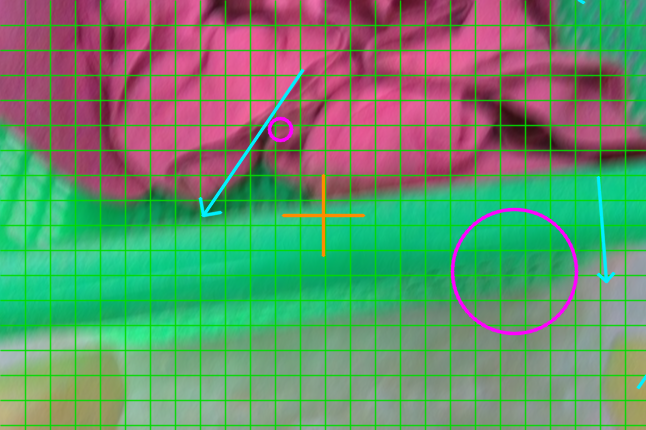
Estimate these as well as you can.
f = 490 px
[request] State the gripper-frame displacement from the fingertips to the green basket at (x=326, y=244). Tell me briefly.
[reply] 1cm left, 3cm up and 0cm back.
